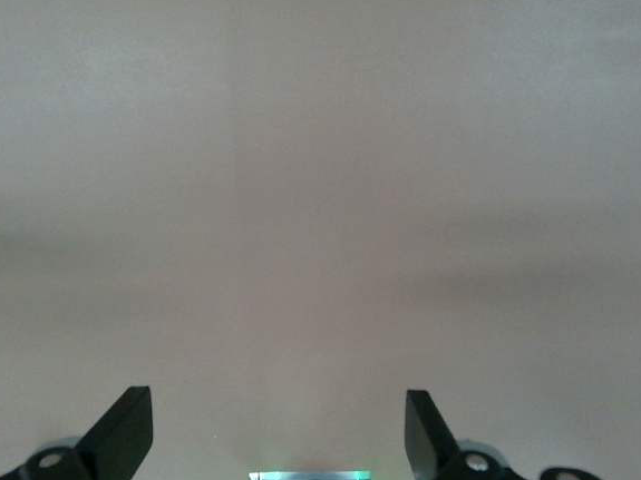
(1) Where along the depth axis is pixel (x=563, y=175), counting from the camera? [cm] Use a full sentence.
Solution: The distance from the camera to pixel (x=563, y=175) is 56.0 cm.
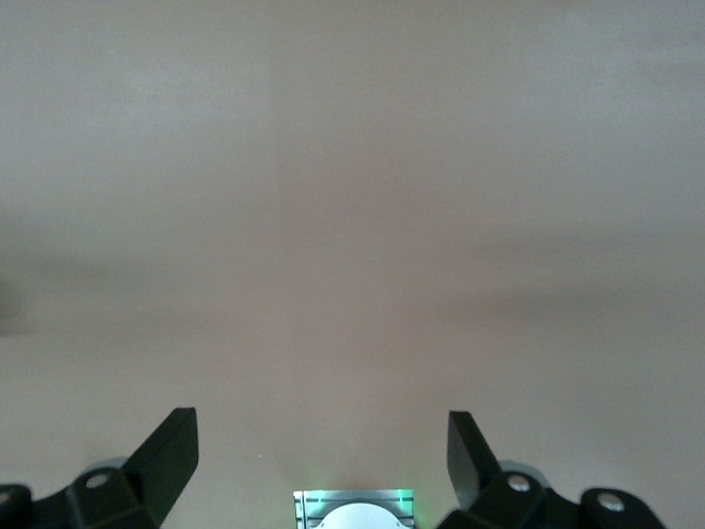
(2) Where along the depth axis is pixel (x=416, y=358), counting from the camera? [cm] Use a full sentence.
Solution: The distance from the camera to pixel (x=416, y=358) is 62.1 cm.
